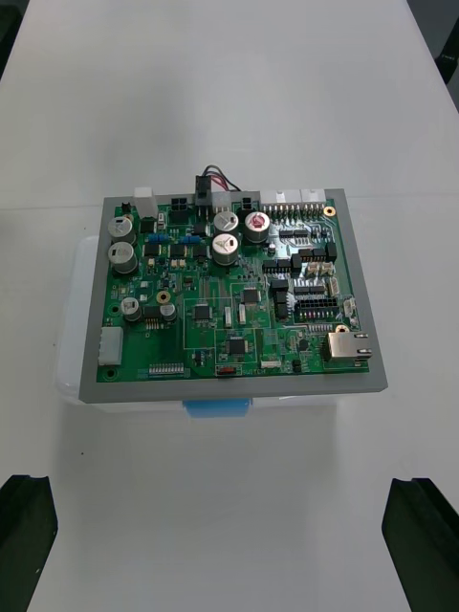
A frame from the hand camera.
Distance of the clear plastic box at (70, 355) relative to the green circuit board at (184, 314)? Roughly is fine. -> About 9 centimetres.
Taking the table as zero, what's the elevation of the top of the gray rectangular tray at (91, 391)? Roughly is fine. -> About 15 centimetres.
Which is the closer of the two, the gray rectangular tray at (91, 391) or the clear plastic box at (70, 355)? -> The gray rectangular tray.
